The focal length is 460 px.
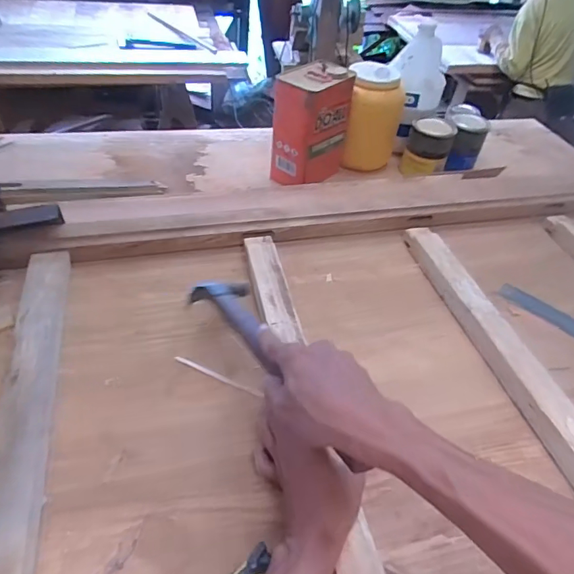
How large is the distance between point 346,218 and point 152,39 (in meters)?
2.271

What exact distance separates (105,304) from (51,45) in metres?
2.341

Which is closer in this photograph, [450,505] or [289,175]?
[450,505]

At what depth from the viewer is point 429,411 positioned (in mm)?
559

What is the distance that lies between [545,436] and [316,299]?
333mm

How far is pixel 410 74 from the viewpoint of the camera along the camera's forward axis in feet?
3.718

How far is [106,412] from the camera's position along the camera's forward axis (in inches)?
20.15

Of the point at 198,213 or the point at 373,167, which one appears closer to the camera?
the point at 198,213

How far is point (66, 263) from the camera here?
638 mm

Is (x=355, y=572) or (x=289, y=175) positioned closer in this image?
(x=355, y=572)

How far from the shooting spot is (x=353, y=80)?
1012 mm

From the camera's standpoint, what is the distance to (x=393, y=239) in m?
0.770

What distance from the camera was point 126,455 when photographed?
0.482 m

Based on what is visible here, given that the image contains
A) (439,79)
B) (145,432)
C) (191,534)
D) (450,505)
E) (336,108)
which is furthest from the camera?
(439,79)

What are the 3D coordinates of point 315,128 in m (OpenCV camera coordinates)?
(0.062, -0.342, 0.982)

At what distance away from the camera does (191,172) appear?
1097 mm

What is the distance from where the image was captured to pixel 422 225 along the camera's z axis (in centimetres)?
81.6

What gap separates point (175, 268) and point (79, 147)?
62.1cm

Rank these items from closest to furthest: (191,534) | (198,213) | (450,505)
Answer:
(450,505), (191,534), (198,213)

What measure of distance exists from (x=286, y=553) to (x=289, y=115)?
32.60 inches

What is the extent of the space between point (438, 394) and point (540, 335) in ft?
0.663

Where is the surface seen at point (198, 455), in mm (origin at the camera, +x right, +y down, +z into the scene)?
(-95, 181, 491)

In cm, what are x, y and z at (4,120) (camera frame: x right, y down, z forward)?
(-138.8, -82.1, 224.8)
